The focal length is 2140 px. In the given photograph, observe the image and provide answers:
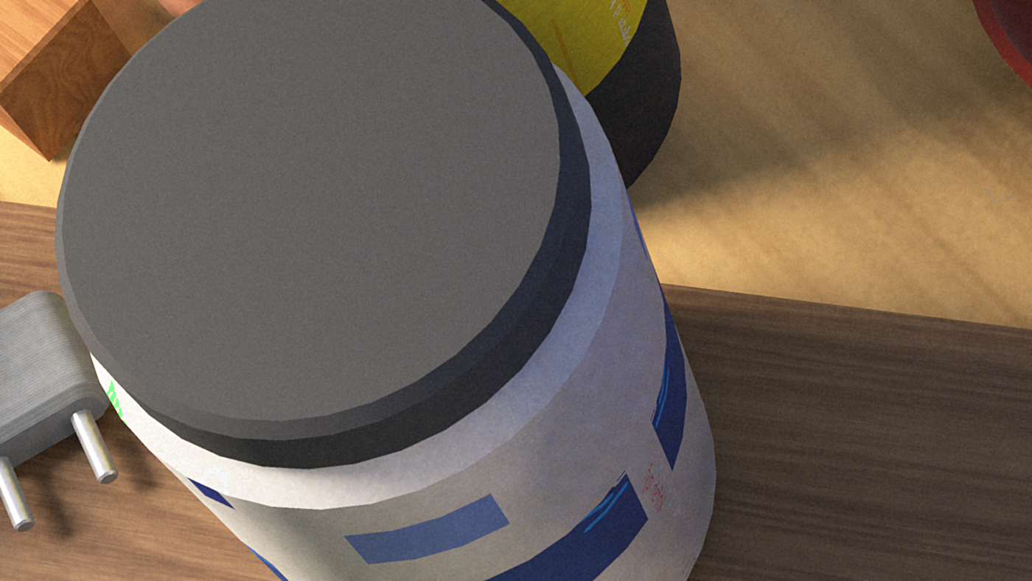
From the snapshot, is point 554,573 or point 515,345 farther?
point 554,573

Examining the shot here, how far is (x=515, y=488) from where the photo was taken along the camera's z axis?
31.2 centimetres

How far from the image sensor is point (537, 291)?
0.288m

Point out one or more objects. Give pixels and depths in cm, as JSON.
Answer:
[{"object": "charger", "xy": [46, 394], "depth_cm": 42.8}]

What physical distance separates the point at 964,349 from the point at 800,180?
0.164 ft

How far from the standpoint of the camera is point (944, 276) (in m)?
0.415

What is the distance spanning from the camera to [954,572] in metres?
0.388

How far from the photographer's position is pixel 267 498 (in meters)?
0.302

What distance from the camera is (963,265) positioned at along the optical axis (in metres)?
0.415

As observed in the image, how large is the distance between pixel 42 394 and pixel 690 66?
0.149 meters

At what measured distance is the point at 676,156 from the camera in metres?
0.439

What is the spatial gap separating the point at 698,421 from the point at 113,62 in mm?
168

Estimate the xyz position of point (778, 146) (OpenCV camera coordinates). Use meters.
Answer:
(0.053, -0.029, 0.435)

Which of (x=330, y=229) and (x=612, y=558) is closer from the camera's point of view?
(x=330, y=229)

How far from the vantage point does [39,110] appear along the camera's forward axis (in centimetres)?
46.0

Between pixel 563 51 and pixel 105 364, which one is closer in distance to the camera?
pixel 105 364

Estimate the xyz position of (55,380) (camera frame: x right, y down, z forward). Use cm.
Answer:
(-9.2, 1.8, 42.9)

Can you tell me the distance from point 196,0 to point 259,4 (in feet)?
0.489
